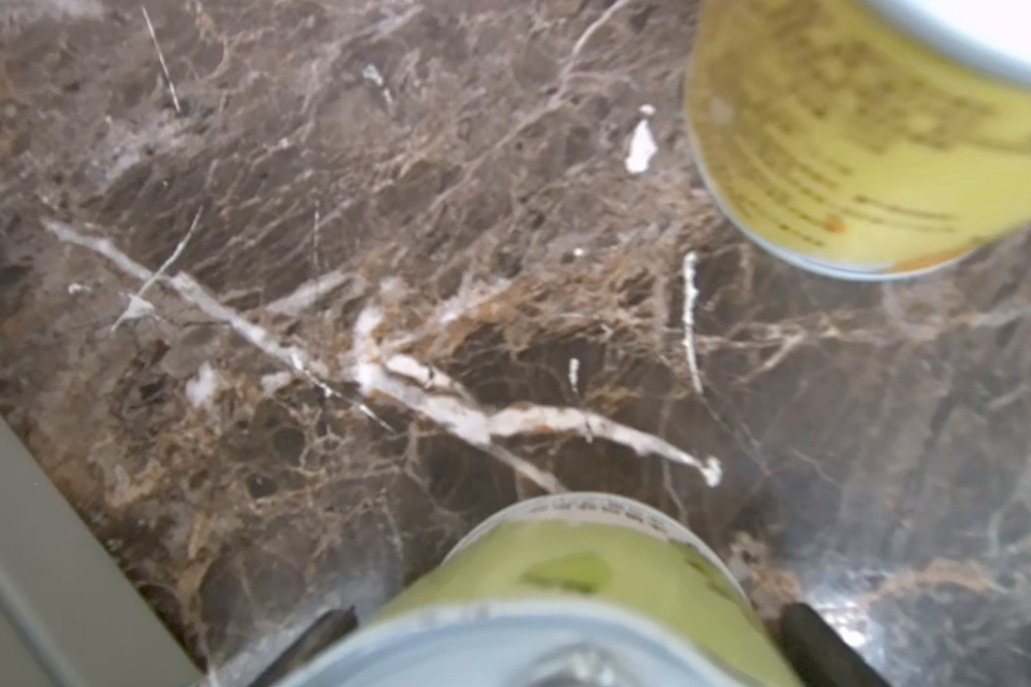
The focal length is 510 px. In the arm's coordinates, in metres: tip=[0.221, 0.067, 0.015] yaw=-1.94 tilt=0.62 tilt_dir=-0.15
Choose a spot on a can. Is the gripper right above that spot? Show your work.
Can: at (923, 87)
Where the gripper would land: (569, 616)
Error right in the image ~ 0.046 m
Error up in the image ~ 0.069 m
Image right, in the arm's axes = (cos(yaw), sin(yaw)) = (cos(-1.94), sin(-1.94)) = (-0.361, -0.933)
Image up, in the arm's axes = (-sin(yaw), cos(yaw)) = (0.933, -0.361)
Move = error right * image right + error up * image up = 0.046 * (-0.361, -0.933) + 0.069 * (0.933, -0.361) = (0.048, -0.068) m
Target = tip + move = (0.221, 0.067) + (0.048, -0.068) = (0.269, -0.001) m
Distance to move = sqrt(0.048**2 + (-0.068)**2) = 0.083 m
Lined up (within 0.02 m)? 0.083 >= 0.02, so no
